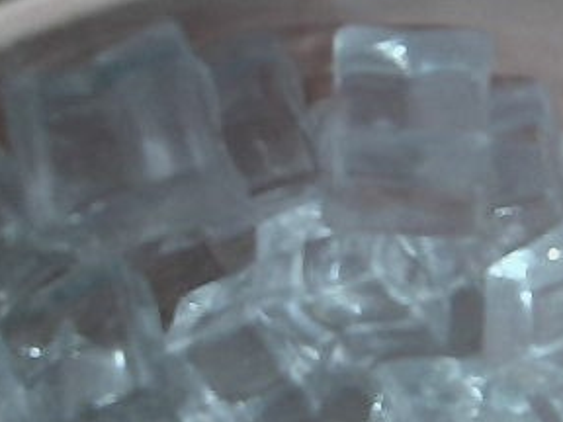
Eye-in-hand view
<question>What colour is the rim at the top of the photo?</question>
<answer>The rim is a pale pinkish beige.</answer>
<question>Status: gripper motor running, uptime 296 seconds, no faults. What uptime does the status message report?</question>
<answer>296 seconds</answer>
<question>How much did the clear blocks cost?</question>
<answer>The photo can't show that.</answer>
<question>How far away does the ice seen at (354, 335) sit from the point where this was shot? Answer in a sentence.</question>
<answer>The depth at the ice seen at (354, 335) is 14.1 cm.</answer>
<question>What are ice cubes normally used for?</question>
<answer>They are normally used to keep drinks cold.</answer>
<question>Find the distance between point (476, 61) and the camera. Answer in a sentence.</question>
<answer>In this image, the depth of point (476, 61) is roughly 12.2 cm.</answer>
